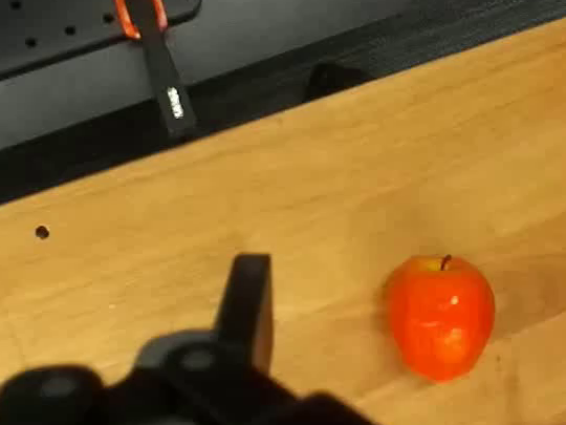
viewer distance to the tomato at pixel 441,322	50.6cm
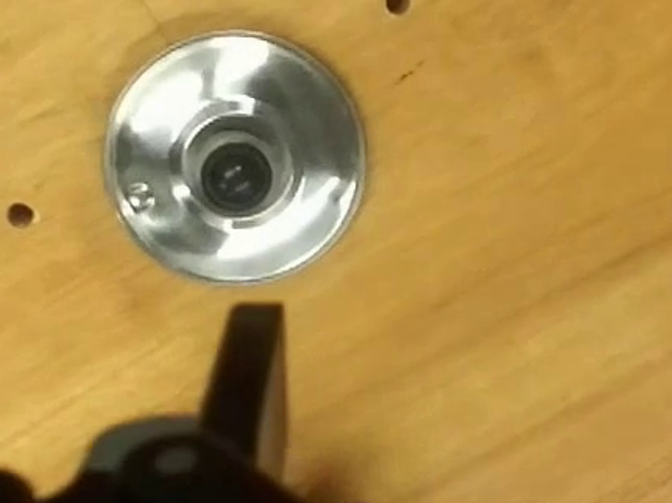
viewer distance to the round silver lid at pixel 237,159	39.6cm
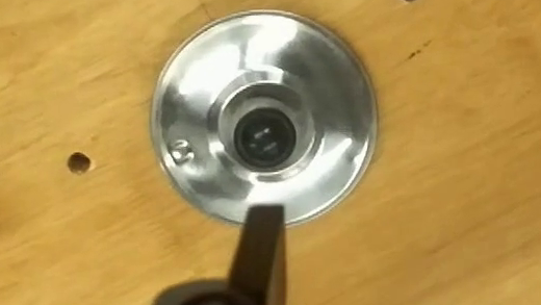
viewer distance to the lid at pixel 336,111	31.8cm
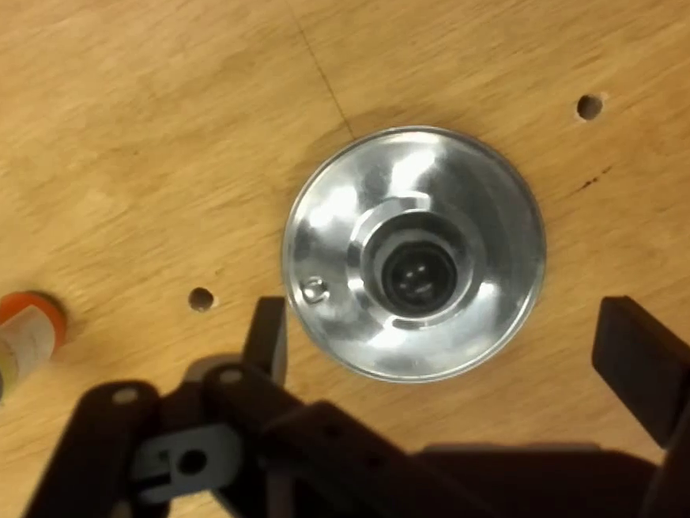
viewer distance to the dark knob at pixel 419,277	18.8cm
